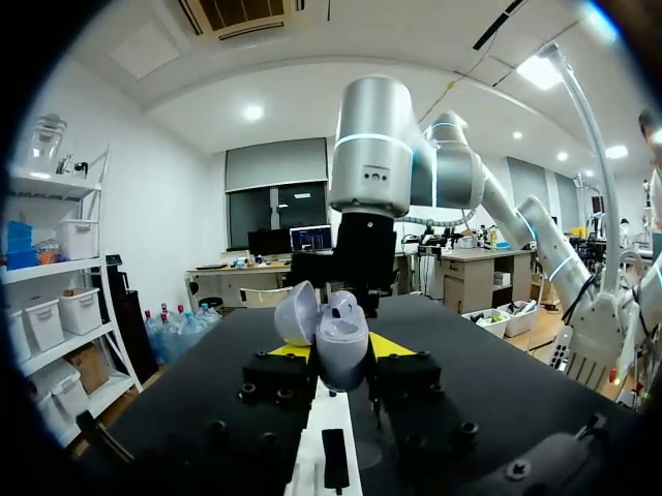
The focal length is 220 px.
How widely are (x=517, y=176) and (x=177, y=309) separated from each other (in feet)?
18.769

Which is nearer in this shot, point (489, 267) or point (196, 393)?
point (196, 393)

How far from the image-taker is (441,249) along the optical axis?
1987 mm

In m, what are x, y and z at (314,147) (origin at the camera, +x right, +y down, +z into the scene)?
(-0.382, -1.542, 2.917)

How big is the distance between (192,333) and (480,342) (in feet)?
5.755

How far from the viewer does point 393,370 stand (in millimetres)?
73

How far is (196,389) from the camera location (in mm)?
245

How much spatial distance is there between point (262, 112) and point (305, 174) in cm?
114.8

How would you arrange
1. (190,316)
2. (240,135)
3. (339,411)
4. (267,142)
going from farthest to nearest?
(267,142), (240,135), (190,316), (339,411)

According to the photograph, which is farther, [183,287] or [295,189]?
[295,189]

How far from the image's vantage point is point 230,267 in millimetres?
2301

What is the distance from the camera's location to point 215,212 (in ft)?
9.392

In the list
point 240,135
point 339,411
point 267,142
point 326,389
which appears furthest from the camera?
point 267,142

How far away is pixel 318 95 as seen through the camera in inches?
71.38

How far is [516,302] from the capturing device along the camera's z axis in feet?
4.944

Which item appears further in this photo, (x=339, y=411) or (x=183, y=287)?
(x=183, y=287)

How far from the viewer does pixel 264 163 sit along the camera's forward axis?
2.916 m

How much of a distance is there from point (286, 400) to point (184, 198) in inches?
118.47

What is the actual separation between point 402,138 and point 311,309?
208mm

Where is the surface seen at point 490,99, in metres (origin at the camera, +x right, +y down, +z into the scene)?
(1.646, -1.681, 1.512)

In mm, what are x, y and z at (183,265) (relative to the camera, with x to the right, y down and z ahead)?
(-1932, 156, 2167)

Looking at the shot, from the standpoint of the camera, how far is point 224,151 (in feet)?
9.311

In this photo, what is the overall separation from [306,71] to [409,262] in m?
2.354
